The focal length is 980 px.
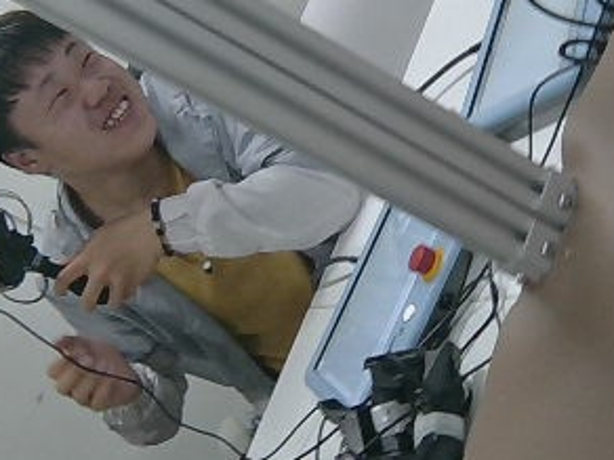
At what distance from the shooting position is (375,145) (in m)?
0.562

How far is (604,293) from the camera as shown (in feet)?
1.749

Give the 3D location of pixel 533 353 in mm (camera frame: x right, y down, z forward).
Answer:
(133, 73, 571)

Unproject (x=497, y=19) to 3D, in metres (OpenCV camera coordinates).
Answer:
(0.210, -0.233, 1.062)

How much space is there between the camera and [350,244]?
1275mm

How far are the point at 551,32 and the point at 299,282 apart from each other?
0.680 meters

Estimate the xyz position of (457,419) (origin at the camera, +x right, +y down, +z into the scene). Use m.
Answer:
(0.122, 0.154, 0.795)

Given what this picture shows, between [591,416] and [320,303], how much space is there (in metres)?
0.784

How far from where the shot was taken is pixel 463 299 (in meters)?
0.909

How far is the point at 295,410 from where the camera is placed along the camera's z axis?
46.44 inches

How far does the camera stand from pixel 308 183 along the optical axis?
1.277 m

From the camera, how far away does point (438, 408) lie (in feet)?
2.632

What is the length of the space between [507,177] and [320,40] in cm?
14.3

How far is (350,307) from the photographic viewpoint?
42.97 inches

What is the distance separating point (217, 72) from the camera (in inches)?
21.07

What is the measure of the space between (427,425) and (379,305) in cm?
23.7
